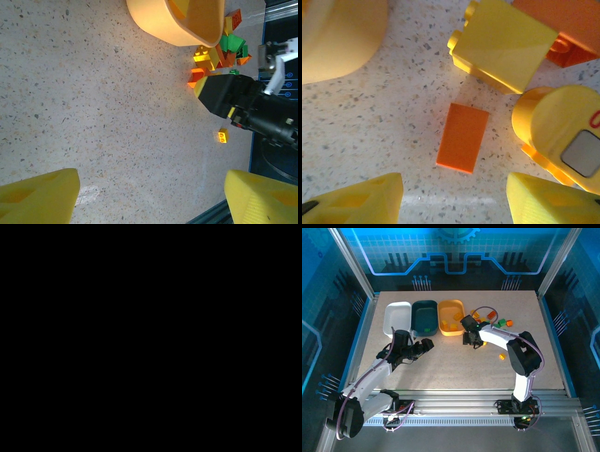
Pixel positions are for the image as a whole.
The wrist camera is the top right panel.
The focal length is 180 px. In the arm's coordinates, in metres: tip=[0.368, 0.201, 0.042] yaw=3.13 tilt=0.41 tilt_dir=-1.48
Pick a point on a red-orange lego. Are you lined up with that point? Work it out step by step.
Red-orange lego: pixel (563, 23)
Spot straight below the gripper: (456, 163)
Offset right in the picture ~ 0.049 m
Offset up in the picture ~ 0.075 m
Picture right, in the arm's axes = (cos(yaw), sin(yaw)) = (cos(3.13), sin(3.13)) = (-1.000, 0.012)
Picture up, in the arm's axes = (-sin(yaw), cos(yaw)) = (-0.012, -1.000)
Move = offset right * picture right + offset up * picture up = 0.049 * (-1.000, 0.012) + 0.075 * (-0.012, -1.000) = (-0.050, -0.074) m
Target = tip + move = (0.368, 0.201) + (-0.050, -0.074) = (0.318, 0.127) m
Distance to move = sqrt((-0.050)**2 + (-0.074)**2) = 0.089 m
Lined up (within 0.02 m)? 0.089 >= 0.02, so no
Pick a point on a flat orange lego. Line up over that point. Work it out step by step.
Flat orange lego: pixel (462, 137)
Spot straight below the gripper: (456, 163)
Offset right in the picture ~ 0.004 m
Offset up in the picture ~ 0.023 m
Picture right, in the arm's axes = (cos(yaw), sin(yaw)) = (cos(3.13), sin(3.13)) = (-1.000, 0.012)
Picture up, in the arm's axes = (-sin(yaw), cos(yaw)) = (-0.012, -1.000)
Move = offset right * picture right + offset up * picture up = 0.004 * (-1.000, 0.012) + 0.023 * (-0.012, -1.000) = (-0.004, -0.023) m
Target = tip + move = (0.368, 0.201) + (-0.004, -0.023) = (0.364, 0.178) m
Distance to move = sqrt((-0.004)**2 + (-0.023)**2) = 0.023 m
Lined up before moving (within 0.02 m)? 0.023 >= 0.02, so no
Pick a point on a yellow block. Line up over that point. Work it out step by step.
Yellow block: pixel (504, 44)
Spot straight below the gripper: (456, 163)
Offset right in the picture ~ 0.023 m
Offset up in the picture ~ 0.066 m
Picture right, in the arm's axes = (cos(yaw), sin(yaw)) = (cos(3.13), sin(3.13)) = (-1.000, 0.012)
Picture up, in the arm's axes = (-sin(yaw), cos(yaw)) = (-0.012, -1.000)
Move = offset right * picture right + offset up * picture up = 0.023 * (-1.000, 0.012) + 0.066 * (-0.012, -1.000) = (-0.024, -0.066) m
Target = tip + move = (0.368, 0.201) + (-0.024, -0.066) = (0.344, 0.135) m
Distance to move = sqrt((-0.024)**2 + (-0.066)**2) = 0.070 m
Lined up before moving (within 0.02 m)? 0.070 >= 0.02, so no
